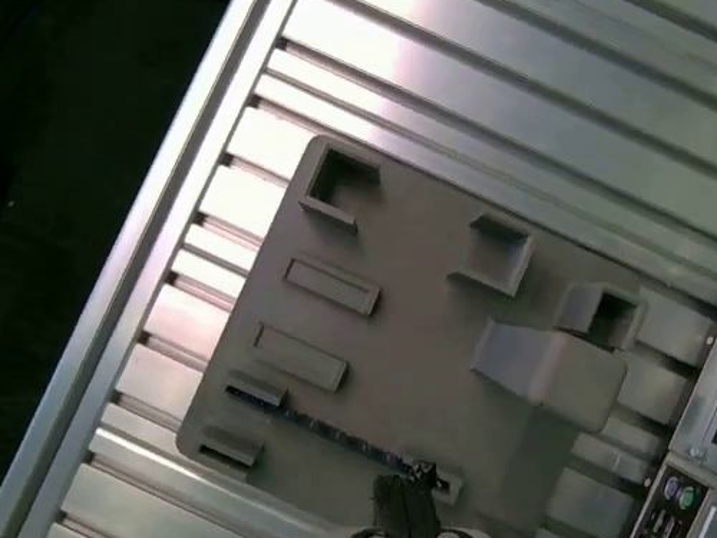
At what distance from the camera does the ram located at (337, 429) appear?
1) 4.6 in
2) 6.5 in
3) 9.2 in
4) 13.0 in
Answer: 4) 13.0 in
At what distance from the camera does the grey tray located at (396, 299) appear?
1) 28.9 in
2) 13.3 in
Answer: 2) 13.3 in
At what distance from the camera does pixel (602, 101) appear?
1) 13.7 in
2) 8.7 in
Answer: 1) 13.7 in
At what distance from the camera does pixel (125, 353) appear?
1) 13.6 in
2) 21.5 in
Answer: 1) 13.6 in
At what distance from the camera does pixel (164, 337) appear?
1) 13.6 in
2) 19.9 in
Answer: 1) 13.6 in
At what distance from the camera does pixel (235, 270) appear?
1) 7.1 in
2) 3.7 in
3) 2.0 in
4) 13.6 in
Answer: 4) 13.6 in
